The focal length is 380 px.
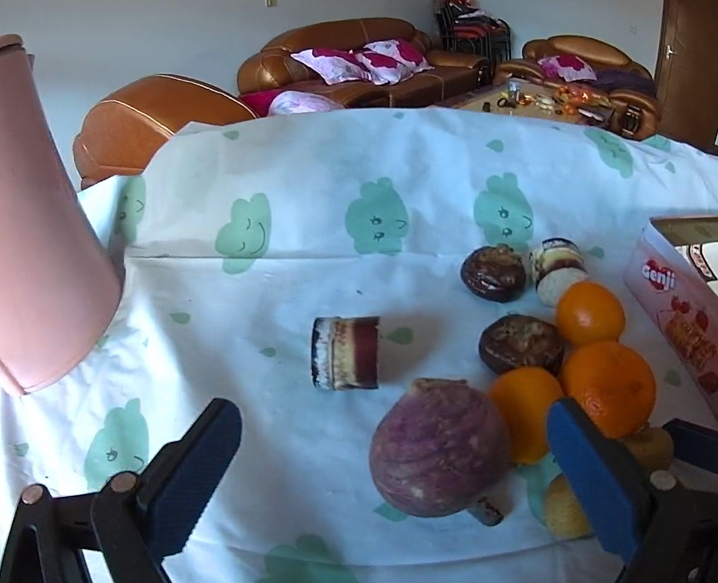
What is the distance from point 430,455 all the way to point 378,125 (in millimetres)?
251

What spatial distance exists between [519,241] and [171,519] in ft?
0.833

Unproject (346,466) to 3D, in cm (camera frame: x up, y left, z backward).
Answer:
(-7.2, 0.6, -14.4)

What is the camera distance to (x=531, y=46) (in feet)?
9.651

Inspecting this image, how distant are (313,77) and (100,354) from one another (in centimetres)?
233.2

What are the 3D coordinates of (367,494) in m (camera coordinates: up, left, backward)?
(-0.080, -0.002, -0.134)

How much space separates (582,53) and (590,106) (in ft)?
6.015

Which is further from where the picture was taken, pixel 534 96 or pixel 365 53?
pixel 365 53

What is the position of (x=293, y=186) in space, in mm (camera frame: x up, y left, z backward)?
(76, 49, -263)

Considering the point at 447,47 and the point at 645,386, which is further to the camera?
the point at 447,47

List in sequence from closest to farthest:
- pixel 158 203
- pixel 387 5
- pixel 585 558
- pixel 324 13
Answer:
pixel 585 558 → pixel 158 203 → pixel 324 13 → pixel 387 5

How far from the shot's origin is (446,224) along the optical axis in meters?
0.256

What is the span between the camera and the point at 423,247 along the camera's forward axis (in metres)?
0.245

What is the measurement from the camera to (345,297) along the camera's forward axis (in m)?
0.220

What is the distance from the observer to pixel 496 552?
109 mm

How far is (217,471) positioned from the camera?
0.088m

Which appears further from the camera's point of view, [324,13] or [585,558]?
[324,13]

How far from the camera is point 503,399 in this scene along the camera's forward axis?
0.134 meters

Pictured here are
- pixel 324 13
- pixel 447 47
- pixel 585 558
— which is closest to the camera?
pixel 585 558

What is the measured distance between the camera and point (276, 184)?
0.864ft

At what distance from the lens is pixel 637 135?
2.329 metres

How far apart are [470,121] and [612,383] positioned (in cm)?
22.8

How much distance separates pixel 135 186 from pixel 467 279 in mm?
268
